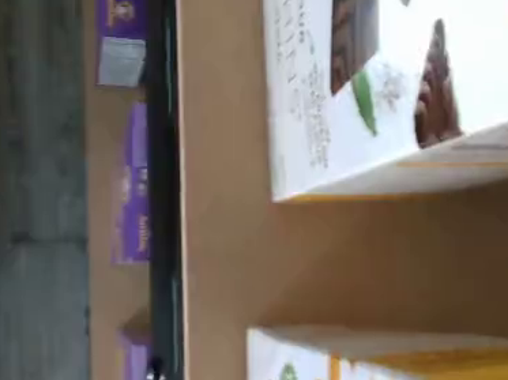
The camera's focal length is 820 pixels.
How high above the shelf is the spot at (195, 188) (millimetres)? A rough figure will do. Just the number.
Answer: 0
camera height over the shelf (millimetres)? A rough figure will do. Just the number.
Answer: 257
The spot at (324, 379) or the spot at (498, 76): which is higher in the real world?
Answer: spot at (498, 76)
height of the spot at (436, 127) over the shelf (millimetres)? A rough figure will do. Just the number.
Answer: 121
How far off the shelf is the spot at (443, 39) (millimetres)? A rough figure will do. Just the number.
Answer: 127
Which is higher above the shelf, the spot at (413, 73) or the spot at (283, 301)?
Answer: spot at (413, 73)
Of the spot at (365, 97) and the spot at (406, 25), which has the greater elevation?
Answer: spot at (406, 25)
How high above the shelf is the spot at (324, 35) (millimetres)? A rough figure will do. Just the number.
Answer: 66
